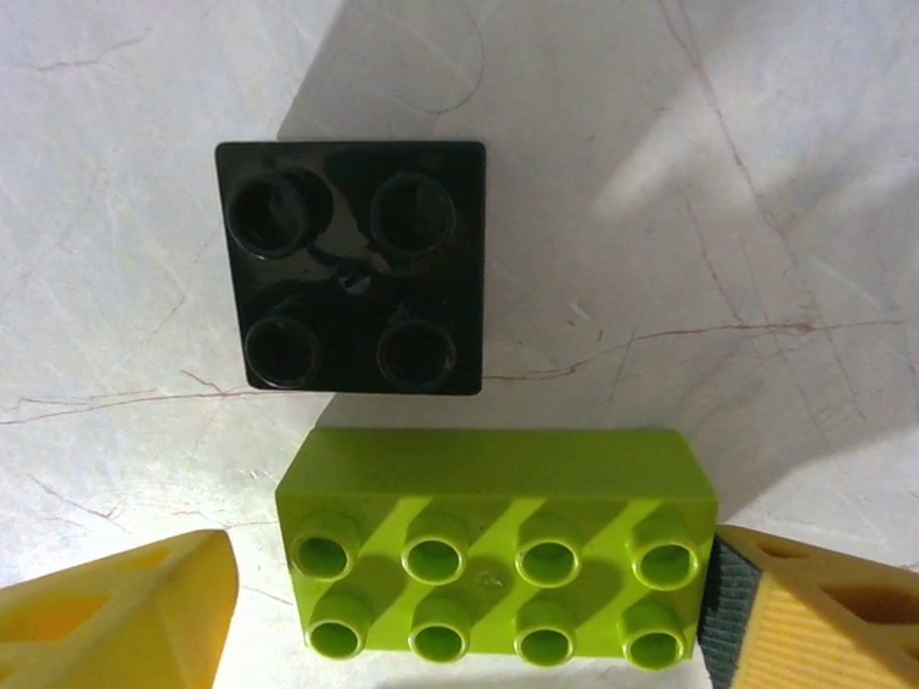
In the left-right direction, how far is the lime-green brick at (496, 495) from the fingers, in mm?
5mm to the right
